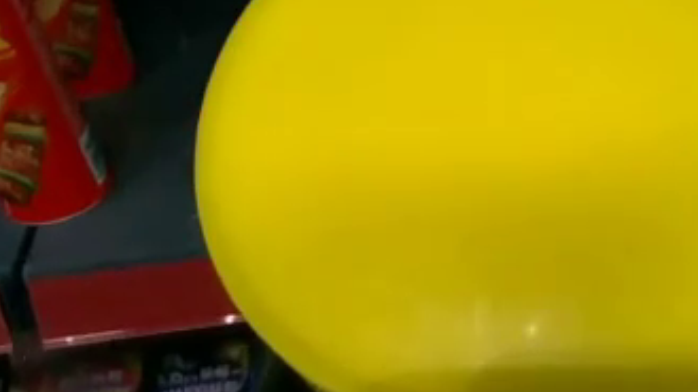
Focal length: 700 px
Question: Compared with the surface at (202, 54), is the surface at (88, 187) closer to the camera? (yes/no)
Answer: yes

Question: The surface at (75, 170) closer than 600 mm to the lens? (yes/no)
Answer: yes

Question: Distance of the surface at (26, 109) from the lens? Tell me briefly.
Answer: The surface at (26, 109) sits 418 mm from the camera.

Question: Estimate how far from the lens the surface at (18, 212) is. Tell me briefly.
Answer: The surface at (18, 212) lies at roughly 456 mm from the camera.

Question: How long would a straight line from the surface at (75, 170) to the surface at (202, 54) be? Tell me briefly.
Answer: The distance from the surface at (75, 170) to the surface at (202, 54) is 198 mm.

